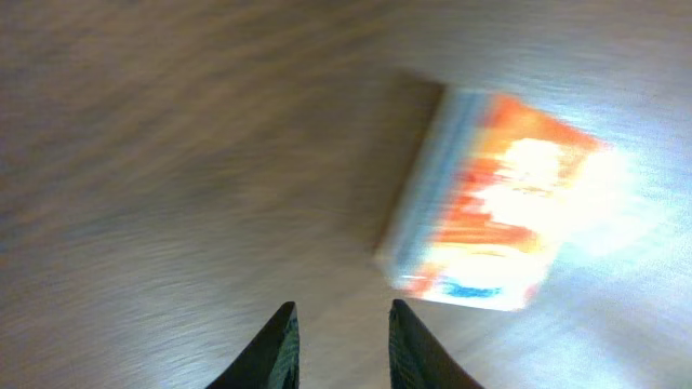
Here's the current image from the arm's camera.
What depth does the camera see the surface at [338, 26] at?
11.8 cm
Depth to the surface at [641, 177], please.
16.8 cm
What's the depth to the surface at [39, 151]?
10.8 cm
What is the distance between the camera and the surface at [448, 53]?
12.9 cm
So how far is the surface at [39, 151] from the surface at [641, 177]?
24.6 cm
